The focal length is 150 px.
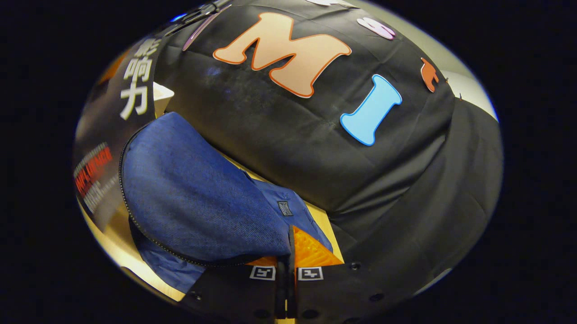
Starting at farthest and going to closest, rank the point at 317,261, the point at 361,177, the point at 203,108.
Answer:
the point at 361,177 > the point at 203,108 > the point at 317,261

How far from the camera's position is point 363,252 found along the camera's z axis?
58.3 cm

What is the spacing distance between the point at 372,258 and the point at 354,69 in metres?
0.970

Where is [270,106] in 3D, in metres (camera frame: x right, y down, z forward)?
(-0.055, -0.196, 0.389)

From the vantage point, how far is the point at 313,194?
1.714ft

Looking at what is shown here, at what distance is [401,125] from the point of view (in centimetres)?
41.8

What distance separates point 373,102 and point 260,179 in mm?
497

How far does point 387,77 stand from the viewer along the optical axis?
1.128ft

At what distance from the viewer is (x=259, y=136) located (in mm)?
427

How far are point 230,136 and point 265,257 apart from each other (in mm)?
423

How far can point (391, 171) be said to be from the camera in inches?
19.28

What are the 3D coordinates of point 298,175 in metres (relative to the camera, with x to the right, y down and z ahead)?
(0.031, 0.038, 0.486)

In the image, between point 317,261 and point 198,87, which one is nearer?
point 317,261

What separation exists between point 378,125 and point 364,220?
0.491 metres

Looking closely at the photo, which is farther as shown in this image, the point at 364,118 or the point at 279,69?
the point at 364,118

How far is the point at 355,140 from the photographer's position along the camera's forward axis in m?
0.437

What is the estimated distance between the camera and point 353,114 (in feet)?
1.318

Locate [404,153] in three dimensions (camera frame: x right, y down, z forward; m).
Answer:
(0.479, -0.060, 0.462)

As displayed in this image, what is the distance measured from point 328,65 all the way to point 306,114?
0.206 metres

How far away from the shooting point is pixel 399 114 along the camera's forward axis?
40.2 cm

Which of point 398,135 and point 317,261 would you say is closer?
point 317,261

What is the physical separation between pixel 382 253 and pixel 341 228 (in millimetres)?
304

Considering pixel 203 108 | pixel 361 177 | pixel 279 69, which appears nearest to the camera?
pixel 279 69
